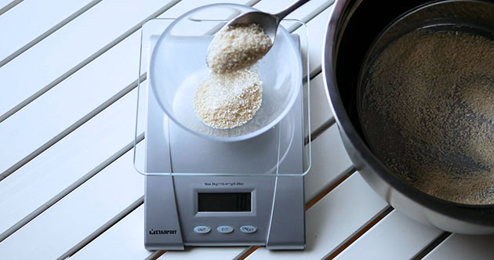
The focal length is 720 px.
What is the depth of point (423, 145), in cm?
62.5
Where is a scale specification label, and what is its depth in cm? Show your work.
Position in the image: (223, 183)
Edge pixels: (204, 183), (243, 183)
Size in pixels = 243 − 204 = 39 px
Real size ≈ 3.4 cm
Depth = focal length × real size / size in pixels = 720 × 3.4 / 39 = 62.8 cm
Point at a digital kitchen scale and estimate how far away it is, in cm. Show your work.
Position in the image: (221, 168)
Edge pixels: (143, 25), (275, 248)
Size in pixels = √((275 − 143)² + (248 − 25)²) = 259 px
Real size ≈ 22.5 cm
Depth = focal length × real size / size in pixels = 720 × 22.5 / 259 = 62.5 cm
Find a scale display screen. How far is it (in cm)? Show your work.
Position in the image: (224, 202)
Edge pixels: (198, 202), (250, 201)
Size in pixels = √((250 − 198)² + (202 − 201)²) = 52 px
Real size ≈ 4.5 cm
Depth = focal length × real size / size in pixels = 720 × 4.5 / 52 = 62.3 cm
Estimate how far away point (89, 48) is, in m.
0.676
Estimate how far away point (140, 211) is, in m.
0.636
